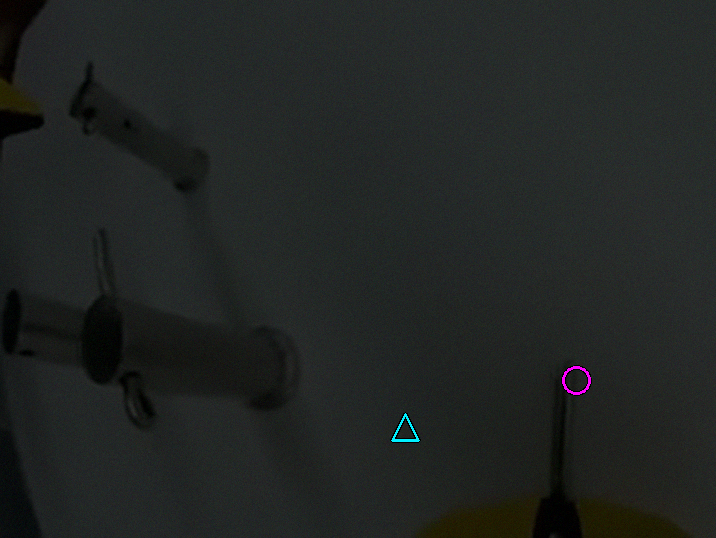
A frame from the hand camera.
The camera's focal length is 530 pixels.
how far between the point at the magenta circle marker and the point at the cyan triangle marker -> 47mm.
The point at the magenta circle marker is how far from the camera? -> 118mm.
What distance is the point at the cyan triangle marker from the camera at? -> 136mm.
